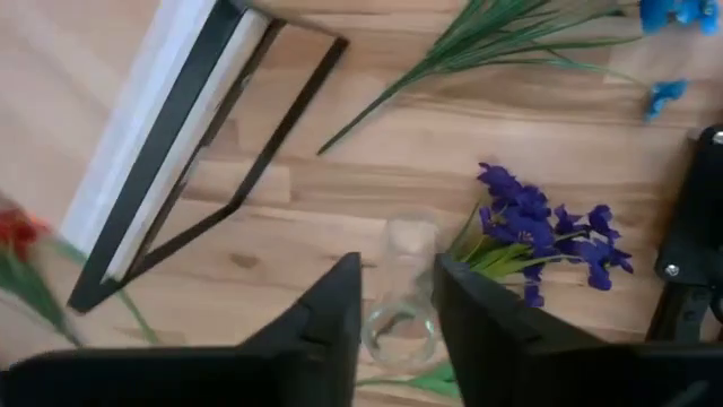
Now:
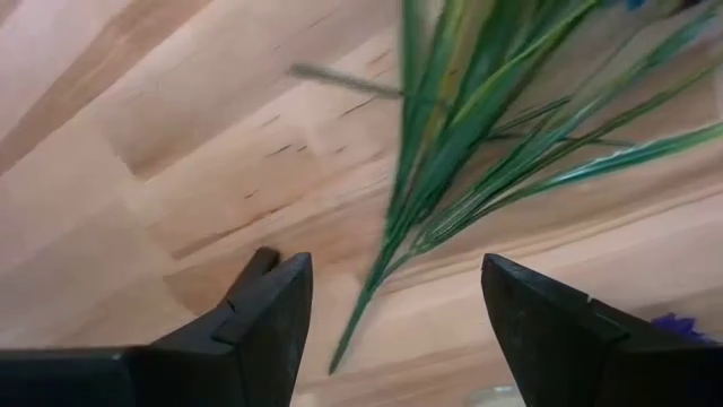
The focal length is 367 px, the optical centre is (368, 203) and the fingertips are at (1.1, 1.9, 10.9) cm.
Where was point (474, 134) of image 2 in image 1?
[519, 8]
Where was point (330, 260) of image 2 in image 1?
[376, 65]
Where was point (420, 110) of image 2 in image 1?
out of view
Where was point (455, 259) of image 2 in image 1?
[448, 99]
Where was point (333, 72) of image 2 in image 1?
out of view
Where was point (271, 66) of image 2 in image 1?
out of view
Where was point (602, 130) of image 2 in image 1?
[560, 45]
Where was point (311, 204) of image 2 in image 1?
[392, 21]
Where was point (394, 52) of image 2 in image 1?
out of view
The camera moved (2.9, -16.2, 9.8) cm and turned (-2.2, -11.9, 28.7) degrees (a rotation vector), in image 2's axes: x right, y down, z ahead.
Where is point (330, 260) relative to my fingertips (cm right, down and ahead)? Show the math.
In image 1: (376, 65)
Lens distortion: small
Without the rotation = (376, 65) rotated by (2.2, 11.9, -28.7) degrees = (378, 43)
Parallax in y = 43 - 260 = -217 px
Pixels from centre = 43 - 203 = -160 px
Depth = (focal length × move down - pixels from centre × move ahead) / parallax = (367 × (-16.2) - (-160) × 9.8) / (-217) = (-5945.4 - (-1568)) / (-217) = -4377.4 / (-217) = 20.2 cm
Right of the camera = (x - centre x) × depth / focal length = (330 - 368) × 20.2 / 367 = -2.1 cm
Down from the camera = (y - centre y) × depth / focal length = (260 - 203) × 20.2 / 367 = 3.1 cm
From the fingertips = (right, down, depth) - fingertips = (-2.1, 3.1, 20.2) - (1.1, 1.9, 10.9) = (-3.2, 1.2, 9.3) cm
Is that point where the fingertips would close? no
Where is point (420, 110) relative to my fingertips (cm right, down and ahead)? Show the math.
In image 1: out of view, so can't triangulate
Depth by eye ≈ 15.0 cm
Right of the camera = (x - centre x) × depth / focal length = (420 - 368) × 15.0 / 367 = 2.1 cm
Down from the camera = (y - centre y) × depth / focal length = (110 - 203) × 15.0 / 367 = -3.8 cm
From the fingertips = (right, down, depth) - fingertips = (2.1, -3.8, 15.0) - (1.1, 1.9, 10.9) = (1.0, -5.7, 4.1) cm
Is that point where the fingertips would close? no
